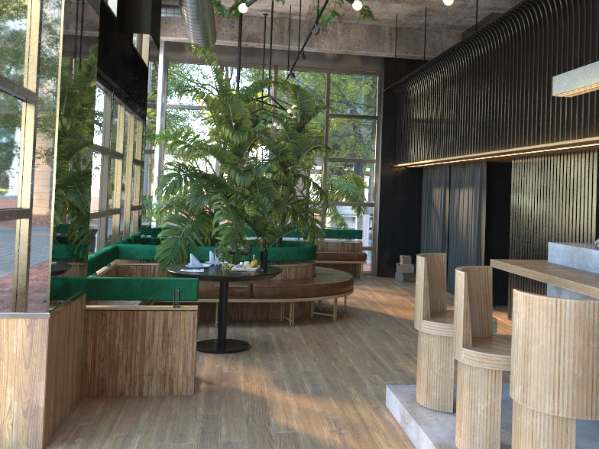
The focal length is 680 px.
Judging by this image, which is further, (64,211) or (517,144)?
(517,144)

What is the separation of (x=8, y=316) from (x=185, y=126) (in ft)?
27.8

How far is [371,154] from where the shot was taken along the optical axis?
12.5 metres

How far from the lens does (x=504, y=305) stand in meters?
9.47

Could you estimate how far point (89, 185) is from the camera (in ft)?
16.3

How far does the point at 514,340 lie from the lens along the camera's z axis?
297cm

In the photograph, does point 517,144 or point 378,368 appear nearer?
point 378,368

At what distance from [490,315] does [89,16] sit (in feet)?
10.7

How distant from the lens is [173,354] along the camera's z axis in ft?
16.9

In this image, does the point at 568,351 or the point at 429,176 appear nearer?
the point at 568,351

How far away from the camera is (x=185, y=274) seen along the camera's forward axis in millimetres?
6193

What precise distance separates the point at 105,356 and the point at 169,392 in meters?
0.53

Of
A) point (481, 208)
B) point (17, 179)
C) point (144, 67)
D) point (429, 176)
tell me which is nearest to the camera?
point (17, 179)

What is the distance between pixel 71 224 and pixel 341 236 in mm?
8199

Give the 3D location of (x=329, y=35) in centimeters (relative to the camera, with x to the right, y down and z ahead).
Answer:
(51, -325, 1146)

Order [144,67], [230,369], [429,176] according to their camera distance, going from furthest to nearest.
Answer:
1. [429,176]
2. [144,67]
3. [230,369]

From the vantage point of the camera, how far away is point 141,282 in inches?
201

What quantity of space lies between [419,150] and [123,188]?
494cm

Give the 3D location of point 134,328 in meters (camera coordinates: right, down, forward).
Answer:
(-1.18, 0.74, 5.10)

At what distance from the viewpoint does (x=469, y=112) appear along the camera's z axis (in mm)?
8505

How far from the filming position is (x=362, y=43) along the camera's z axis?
11.5 metres

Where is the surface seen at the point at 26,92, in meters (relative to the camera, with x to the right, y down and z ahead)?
(-1.55, -0.76, 3.97)

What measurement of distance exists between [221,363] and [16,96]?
3007mm
